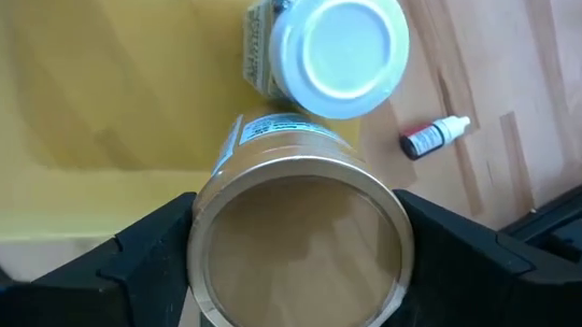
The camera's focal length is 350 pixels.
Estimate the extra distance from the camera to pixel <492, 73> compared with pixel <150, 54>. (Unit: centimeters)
5.8
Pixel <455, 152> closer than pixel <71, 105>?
no
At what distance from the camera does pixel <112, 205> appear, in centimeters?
21.5
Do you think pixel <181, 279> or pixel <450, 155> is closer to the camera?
pixel <181, 279>
